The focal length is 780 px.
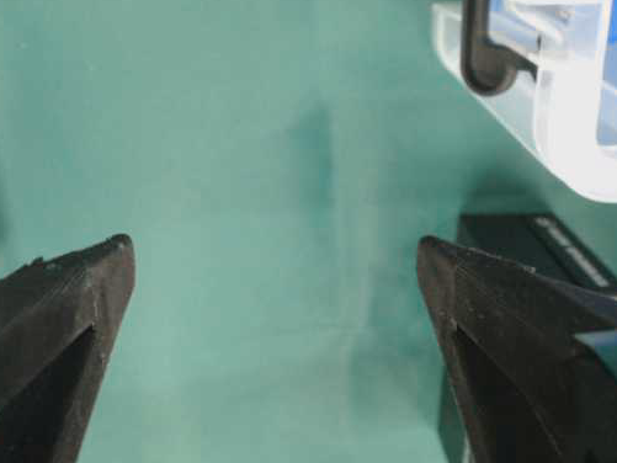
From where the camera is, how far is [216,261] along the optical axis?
0.41 meters

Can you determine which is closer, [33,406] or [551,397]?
[551,397]

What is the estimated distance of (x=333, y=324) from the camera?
1.428ft

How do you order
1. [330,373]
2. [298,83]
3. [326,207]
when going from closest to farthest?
[298,83]
[326,207]
[330,373]

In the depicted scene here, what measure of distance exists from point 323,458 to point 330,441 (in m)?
0.01

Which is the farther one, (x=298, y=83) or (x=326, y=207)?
(x=326, y=207)

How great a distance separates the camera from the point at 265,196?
40.0cm

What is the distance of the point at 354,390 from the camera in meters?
0.46

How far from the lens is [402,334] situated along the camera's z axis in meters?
0.44

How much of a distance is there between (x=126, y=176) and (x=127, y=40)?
68 millimetres

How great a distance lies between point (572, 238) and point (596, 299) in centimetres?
28.6

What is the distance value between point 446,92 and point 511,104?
10.2cm

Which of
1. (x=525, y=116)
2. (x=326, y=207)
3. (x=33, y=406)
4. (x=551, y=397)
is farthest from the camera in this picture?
(x=326, y=207)

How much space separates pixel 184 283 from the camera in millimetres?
415

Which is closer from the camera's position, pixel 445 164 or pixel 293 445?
pixel 445 164

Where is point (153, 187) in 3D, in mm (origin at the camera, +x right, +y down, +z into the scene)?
(-78, -22, 390)

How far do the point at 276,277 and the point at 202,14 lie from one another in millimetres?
142

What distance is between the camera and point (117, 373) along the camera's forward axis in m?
0.43

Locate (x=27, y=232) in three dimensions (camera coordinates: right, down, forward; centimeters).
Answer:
(-14.3, 0.0, 39.2)

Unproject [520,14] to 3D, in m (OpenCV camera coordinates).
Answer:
(0.059, -0.060, 0.219)

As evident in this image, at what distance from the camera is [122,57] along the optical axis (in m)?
0.36

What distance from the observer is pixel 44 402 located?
132 mm

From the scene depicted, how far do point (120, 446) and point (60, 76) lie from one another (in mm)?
219
